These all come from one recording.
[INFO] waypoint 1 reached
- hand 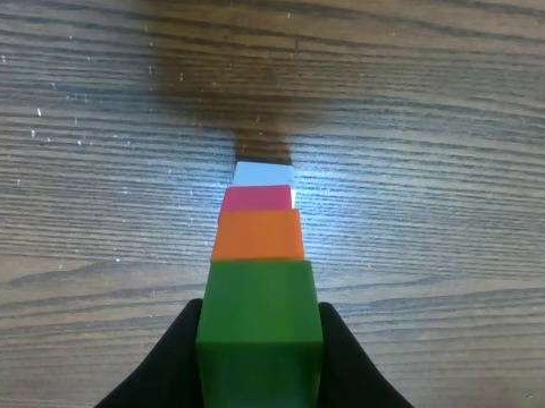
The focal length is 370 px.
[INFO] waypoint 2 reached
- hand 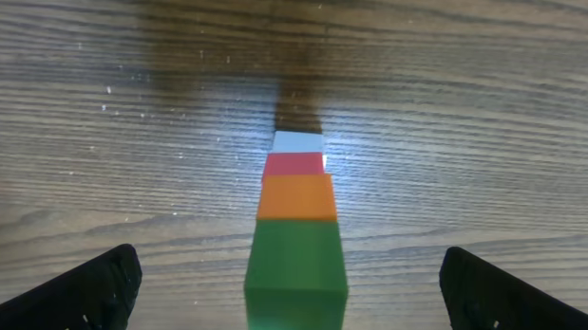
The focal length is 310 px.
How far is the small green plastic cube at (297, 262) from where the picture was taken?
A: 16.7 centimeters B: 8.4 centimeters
B: 8.4 centimeters
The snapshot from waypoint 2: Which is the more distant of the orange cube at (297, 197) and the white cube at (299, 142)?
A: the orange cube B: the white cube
B: the white cube
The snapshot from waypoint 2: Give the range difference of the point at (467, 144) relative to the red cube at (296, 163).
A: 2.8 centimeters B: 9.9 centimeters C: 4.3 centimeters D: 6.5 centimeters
C: 4.3 centimeters
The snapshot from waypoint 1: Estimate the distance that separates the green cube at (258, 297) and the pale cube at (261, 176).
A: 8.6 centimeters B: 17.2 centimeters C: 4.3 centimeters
A: 8.6 centimeters
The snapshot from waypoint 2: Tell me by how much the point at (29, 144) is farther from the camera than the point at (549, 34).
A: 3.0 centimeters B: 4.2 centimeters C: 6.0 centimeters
A: 3.0 centimeters
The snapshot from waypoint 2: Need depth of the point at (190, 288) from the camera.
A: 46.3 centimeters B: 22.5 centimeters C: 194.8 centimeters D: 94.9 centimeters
B: 22.5 centimeters
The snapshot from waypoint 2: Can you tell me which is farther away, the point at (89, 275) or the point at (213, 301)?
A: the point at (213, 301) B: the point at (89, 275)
A: the point at (213, 301)
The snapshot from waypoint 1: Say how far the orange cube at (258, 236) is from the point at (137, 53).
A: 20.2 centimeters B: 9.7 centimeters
B: 9.7 centimeters
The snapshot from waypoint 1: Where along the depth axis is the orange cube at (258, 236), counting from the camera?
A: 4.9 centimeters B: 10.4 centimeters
B: 10.4 centimeters
